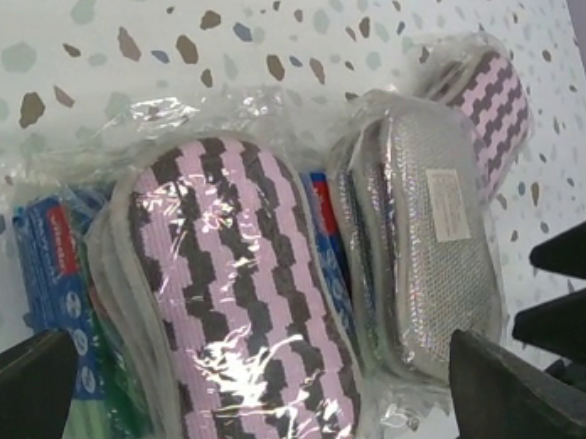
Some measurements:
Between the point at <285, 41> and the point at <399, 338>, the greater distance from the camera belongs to the point at <285, 41>.
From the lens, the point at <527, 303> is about 616mm away.
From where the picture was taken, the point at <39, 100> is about 342mm away.
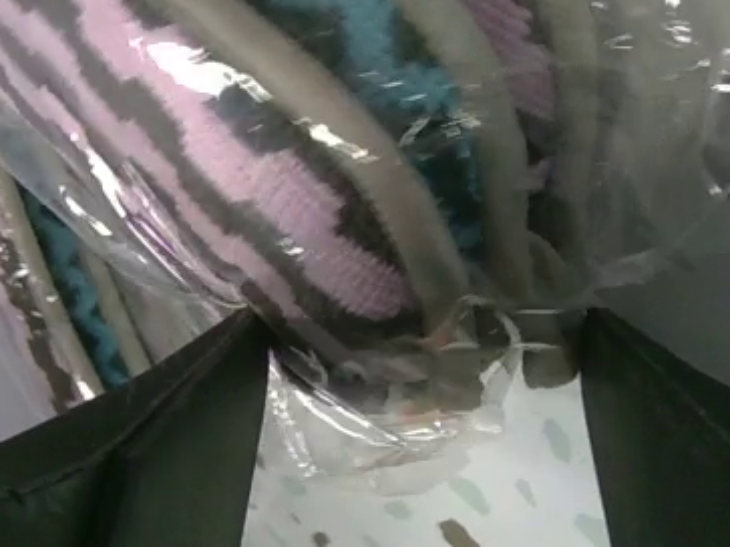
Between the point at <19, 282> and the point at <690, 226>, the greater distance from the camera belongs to the point at <19, 282>.
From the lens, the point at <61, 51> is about 118mm away.
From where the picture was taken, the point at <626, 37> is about 116mm away.
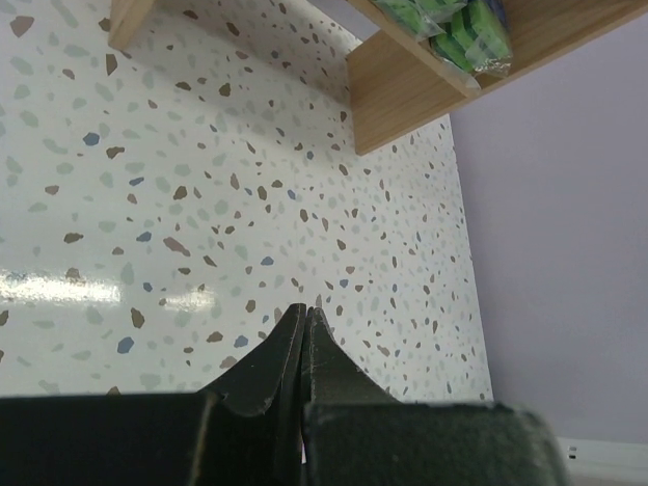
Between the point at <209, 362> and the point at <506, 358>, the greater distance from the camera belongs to the point at <506, 358>.
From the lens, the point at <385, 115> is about 646mm away.
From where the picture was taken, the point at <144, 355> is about 369mm away.
